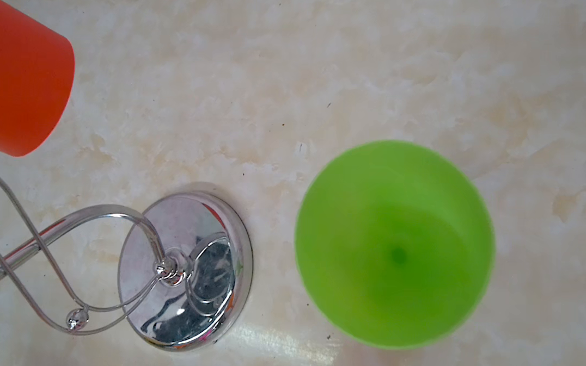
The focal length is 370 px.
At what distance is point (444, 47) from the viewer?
13.36 inches

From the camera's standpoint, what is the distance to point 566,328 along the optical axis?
10.27 inches

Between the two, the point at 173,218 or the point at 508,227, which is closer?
the point at 508,227

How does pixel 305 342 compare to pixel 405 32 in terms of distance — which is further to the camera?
pixel 405 32

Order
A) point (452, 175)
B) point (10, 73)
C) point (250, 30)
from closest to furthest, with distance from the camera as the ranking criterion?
1. point (452, 175)
2. point (10, 73)
3. point (250, 30)

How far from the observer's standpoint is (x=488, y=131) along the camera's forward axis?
0.310 m

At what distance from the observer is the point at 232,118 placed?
397 millimetres

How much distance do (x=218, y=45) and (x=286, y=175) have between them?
0.173 m

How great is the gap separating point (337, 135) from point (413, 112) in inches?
2.81

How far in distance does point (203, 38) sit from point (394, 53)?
0.222 m

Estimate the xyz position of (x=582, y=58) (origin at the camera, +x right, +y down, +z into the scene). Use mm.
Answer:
(237, -95, 300)

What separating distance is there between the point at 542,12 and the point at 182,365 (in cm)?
44.5

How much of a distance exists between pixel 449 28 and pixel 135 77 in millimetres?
358

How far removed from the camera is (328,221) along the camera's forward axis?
0.193 m

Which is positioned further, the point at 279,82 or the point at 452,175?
the point at 279,82

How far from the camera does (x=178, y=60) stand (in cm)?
44.2

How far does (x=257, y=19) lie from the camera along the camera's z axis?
0.417m

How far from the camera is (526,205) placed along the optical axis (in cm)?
28.8

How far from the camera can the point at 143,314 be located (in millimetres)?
354

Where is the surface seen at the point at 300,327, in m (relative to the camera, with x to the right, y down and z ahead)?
(0.007, 0.122, 0.323)

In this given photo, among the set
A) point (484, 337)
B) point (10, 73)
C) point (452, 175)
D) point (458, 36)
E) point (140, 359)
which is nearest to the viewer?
point (452, 175)

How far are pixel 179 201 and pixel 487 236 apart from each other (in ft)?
0.967

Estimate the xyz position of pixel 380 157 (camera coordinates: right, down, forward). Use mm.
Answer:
(42, -11, 174)
